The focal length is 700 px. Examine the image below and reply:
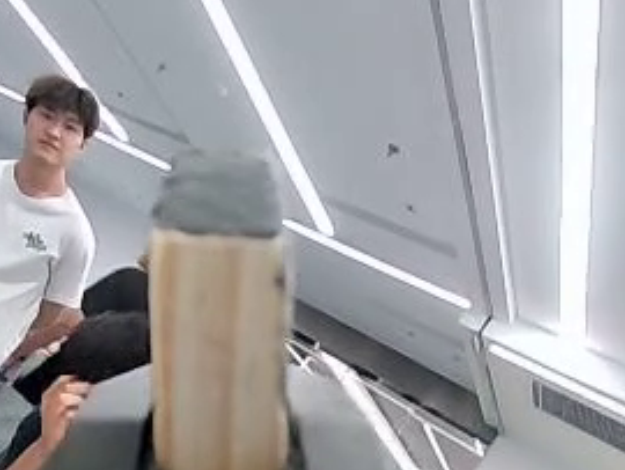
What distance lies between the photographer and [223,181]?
76mm

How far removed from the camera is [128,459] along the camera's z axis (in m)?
0.069

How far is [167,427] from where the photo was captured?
6.6cm

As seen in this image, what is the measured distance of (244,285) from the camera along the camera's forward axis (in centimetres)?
6.4

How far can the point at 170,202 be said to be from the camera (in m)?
0.070
